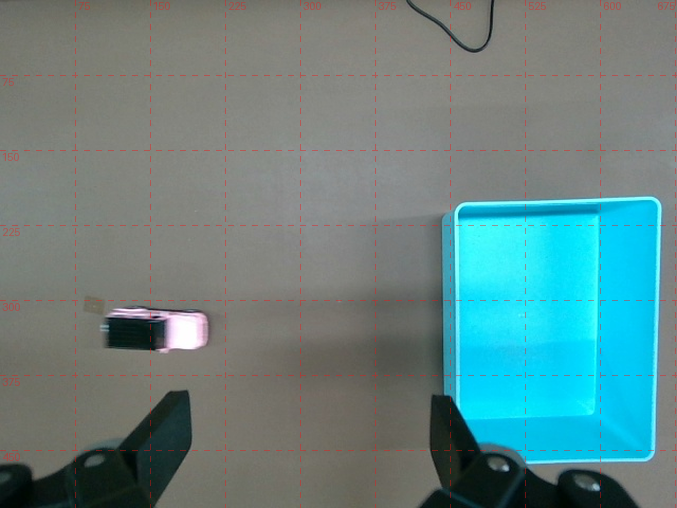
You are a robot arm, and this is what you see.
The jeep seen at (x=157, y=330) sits 52.5 centimetres from the camera.
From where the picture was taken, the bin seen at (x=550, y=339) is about 58.4 centimetres away.
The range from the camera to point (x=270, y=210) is 57.6 centimetres.
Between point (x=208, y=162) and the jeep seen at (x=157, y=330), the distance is 23.8 centimetres.
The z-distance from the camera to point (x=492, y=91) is 56.3 centimetres.
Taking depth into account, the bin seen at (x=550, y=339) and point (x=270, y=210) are 44.0 centimetres apart.
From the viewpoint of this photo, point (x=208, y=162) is 57.2 centimetres away.
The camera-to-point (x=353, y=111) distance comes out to 56.6 centimetres.
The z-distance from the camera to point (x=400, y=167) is 57.1 centimetres.
